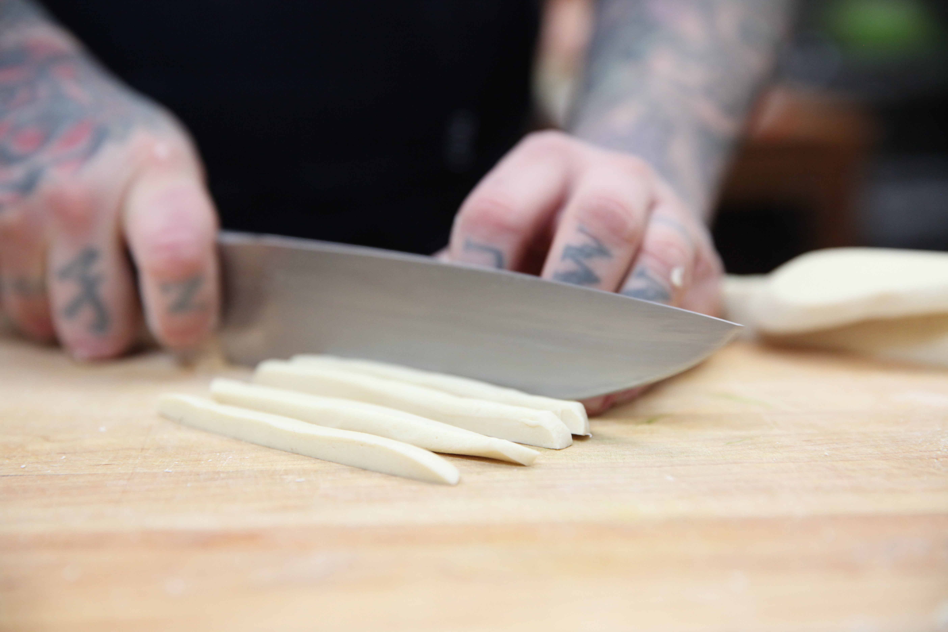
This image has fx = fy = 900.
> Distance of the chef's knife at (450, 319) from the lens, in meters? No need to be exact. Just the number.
0.34
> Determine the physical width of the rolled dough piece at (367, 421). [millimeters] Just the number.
10
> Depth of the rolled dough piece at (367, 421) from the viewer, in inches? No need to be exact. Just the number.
12
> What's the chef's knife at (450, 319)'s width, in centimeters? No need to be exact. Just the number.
4
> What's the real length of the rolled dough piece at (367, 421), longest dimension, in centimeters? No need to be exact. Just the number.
11
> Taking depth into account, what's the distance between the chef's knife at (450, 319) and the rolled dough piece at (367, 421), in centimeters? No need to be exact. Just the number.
6
